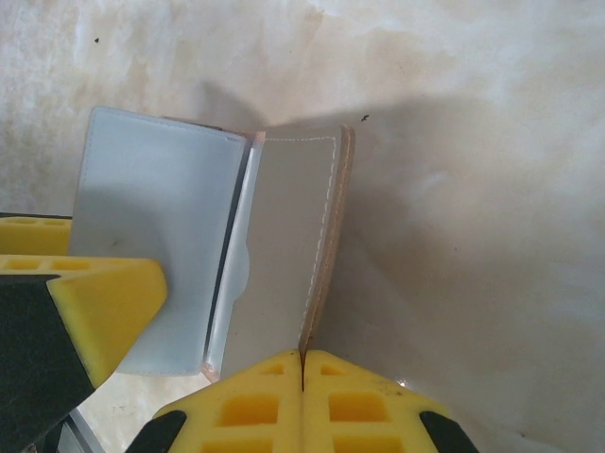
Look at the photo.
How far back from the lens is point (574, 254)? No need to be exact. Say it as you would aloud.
Nine centimetres.
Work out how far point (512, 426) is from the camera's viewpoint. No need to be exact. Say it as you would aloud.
Nine centimetres.
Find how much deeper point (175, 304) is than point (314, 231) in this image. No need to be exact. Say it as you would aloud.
Three centimetres.
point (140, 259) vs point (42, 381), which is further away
Point (140, 259).
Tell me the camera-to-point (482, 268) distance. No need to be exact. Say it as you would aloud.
Ten centimetres.
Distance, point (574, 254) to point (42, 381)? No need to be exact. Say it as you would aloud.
Fourteen centimetres.
